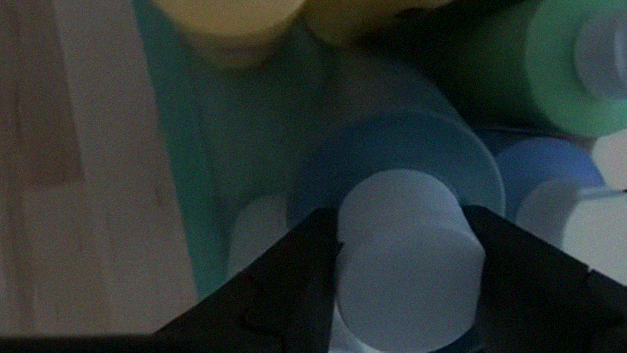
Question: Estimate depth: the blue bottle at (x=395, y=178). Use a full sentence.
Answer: The z-distance from the camera to the blue bottle at (x=395, y=178) is 3.9 inches.

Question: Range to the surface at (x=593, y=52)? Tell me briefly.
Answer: The surface at (x=593, y=52) is at a depth of 5.1 inches.

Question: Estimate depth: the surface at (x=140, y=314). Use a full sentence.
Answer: The distance between the lens and the surface at (x=140, y=314) is 10.9 inches.

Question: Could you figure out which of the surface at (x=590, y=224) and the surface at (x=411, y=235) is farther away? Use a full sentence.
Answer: Looking at the surface at (x=590, y=224) and the surface at (x=411, y=235), the one further back is the surface at (x=590, y=224).

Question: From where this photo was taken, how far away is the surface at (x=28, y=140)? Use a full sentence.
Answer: In camera coordinates, the surface at (x=28, y=140) has a depth of 10.2 inches.

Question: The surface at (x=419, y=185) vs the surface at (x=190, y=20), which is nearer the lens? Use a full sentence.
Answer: Looking at the surface at (x=419, y=185) and the surface at (x=190, y=20), what sits nearer the lens is the surface at (x=419, y=185).

